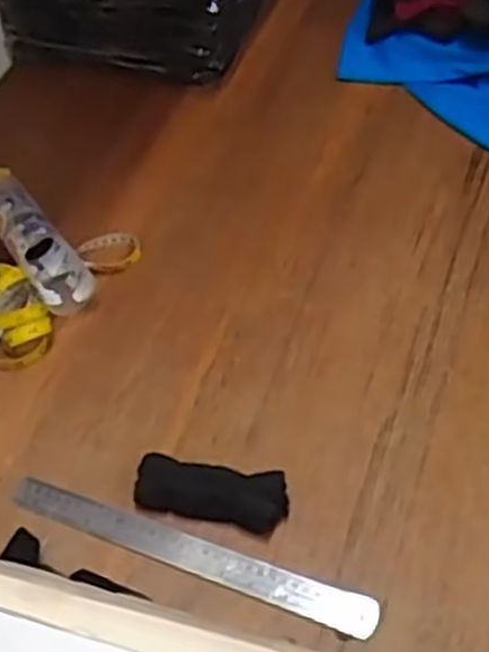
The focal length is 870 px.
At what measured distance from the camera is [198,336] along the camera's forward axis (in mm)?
883

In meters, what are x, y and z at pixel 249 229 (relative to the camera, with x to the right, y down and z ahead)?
(0.006, -0.108, 0.969)

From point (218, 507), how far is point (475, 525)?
22.0 cm

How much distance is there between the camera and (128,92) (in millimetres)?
1154

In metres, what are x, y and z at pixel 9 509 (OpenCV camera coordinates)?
(-0.202, 0.158, 0.785)

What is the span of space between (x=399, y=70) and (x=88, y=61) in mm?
412

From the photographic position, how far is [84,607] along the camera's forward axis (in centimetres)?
55.2

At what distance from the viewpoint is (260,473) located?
2.492 ft

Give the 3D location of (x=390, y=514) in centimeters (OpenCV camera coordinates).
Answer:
(12.6, 16.0, 75.2)

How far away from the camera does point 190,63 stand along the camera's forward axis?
3.632 ft

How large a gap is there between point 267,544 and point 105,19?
686 millimetres

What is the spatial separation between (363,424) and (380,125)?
0.427 meters

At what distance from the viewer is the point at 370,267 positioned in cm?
93.2

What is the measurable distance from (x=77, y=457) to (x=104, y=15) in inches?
22.57

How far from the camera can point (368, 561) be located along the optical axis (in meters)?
0.729

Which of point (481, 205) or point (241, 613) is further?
point (481, 205)

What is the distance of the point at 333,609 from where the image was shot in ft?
2.311

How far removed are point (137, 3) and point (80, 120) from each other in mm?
170

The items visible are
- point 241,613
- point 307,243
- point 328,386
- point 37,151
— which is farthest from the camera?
point 37,151

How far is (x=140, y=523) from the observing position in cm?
76.5

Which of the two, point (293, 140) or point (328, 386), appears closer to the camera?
point (328, 386)

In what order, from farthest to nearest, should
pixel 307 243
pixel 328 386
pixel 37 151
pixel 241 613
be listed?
pixel 37 151 > pixel 307 243 > pixel 328 386 > pixel 241 613

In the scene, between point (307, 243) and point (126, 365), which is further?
point (307, 243)
